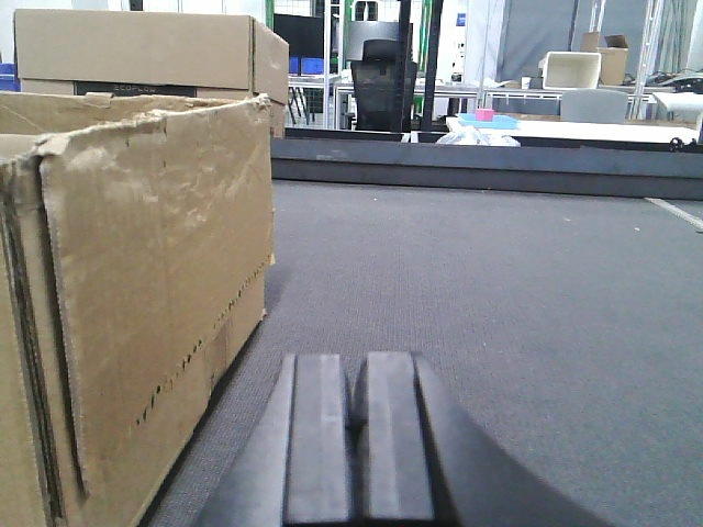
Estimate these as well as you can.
depth at the spot at pixel (506, 470) - 75 mm.
depth at the spot at pixel (4, 237) - 170 mm.
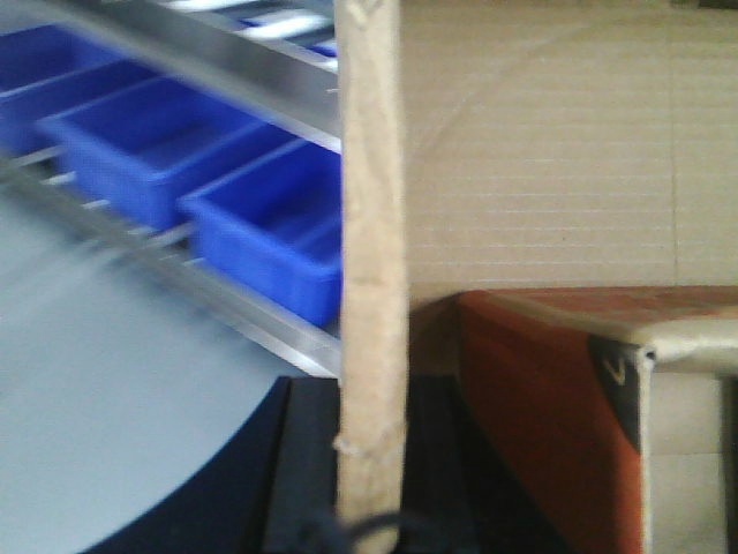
depth at the reddish-brown carton at (536, 417) - 130 mm.
depth at the upright cardboard wall at (369, 208) - 82 mm.
